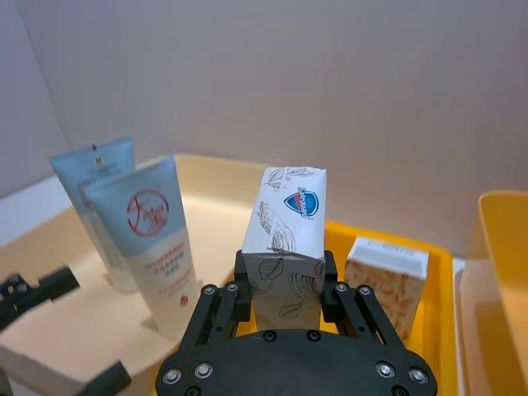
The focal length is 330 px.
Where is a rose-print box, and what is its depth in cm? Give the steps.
Position in the image: (391, 268)
Opposite edges: (345, 279), (420, 298)
Size in the image = sqrt((420 - 345)^2 + (298 - 279)^2) = 77 px
Actual size: about 6.0 cm
Distance = focal length * actual size / size in the image = 330 * 6.0 / 77 = 25.7 cm
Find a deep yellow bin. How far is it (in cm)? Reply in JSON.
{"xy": [439, 322], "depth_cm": 25.4}
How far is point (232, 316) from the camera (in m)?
0.142
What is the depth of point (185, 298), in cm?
30.9
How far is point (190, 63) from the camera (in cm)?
46.7
